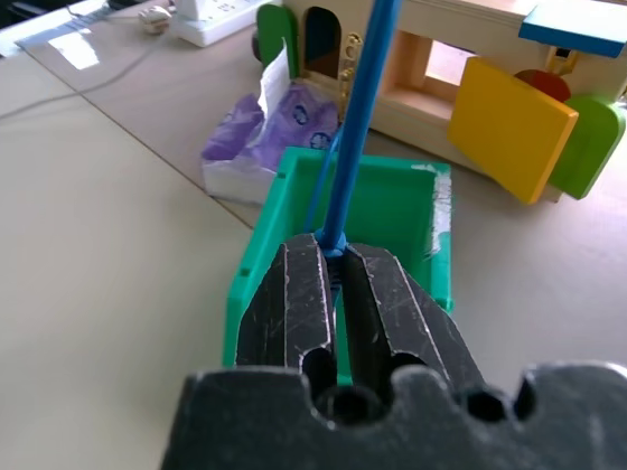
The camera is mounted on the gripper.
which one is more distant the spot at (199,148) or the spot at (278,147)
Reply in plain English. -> The spot at (199,148) is the farther one.
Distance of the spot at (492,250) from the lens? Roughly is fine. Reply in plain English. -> 37 cm or so.
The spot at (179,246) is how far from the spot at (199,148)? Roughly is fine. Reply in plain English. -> It comes to 14 cm.
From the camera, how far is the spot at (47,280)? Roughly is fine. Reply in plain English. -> Depth: 34 cm.
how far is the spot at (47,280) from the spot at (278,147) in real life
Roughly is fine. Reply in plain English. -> It comes to 21 cm.
